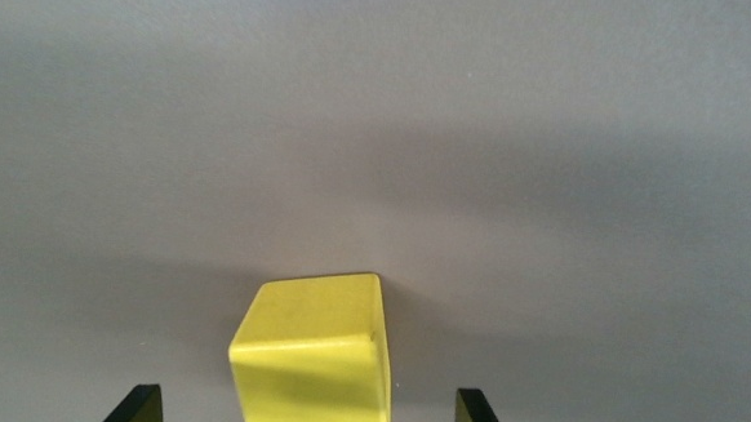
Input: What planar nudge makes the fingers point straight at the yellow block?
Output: 0.2 cm to the left; 1.8 cm up
